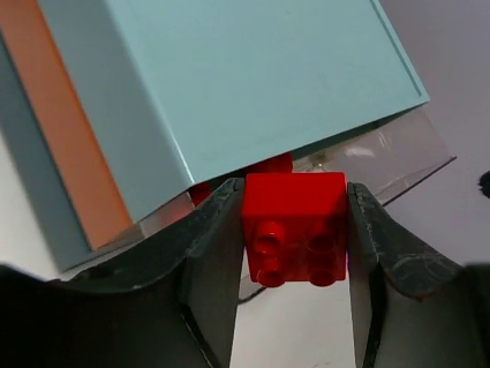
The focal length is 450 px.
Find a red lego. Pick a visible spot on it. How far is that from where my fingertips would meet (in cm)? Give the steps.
Where the fingertips would meet: pixel (296, 191), depth ≈ 14.9 cm
Red lego: pixel (294, 211), depth ≈ 13.3 cm
Forward = object depth − fingertip depth = 13.3 − 14.9 = -1.6 cm
Right of the fingertips ≈ 0.0 cm
Down from the fingertips ≈ 0.4 cm
Straight-line distance = √(forward² + right² + down²) = √((-1.6)² + 0.0² + 0.4²) = 1.6 cm
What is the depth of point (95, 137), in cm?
29.9
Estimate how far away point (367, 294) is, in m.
0.082
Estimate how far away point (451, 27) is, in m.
0.574
